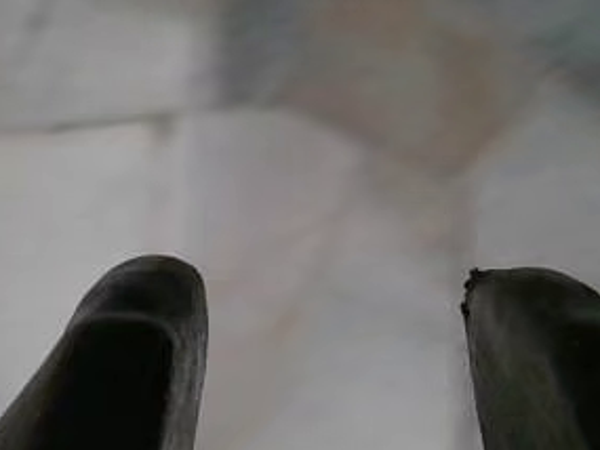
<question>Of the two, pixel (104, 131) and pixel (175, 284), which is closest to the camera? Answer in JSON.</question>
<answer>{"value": "pixel (175, 284)"}</answer>
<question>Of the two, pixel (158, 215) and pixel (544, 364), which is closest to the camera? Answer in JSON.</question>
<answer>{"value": "pixel (544, 364)"}</answer>
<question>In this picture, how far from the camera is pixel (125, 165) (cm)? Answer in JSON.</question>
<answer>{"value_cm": 63.4}</answer>
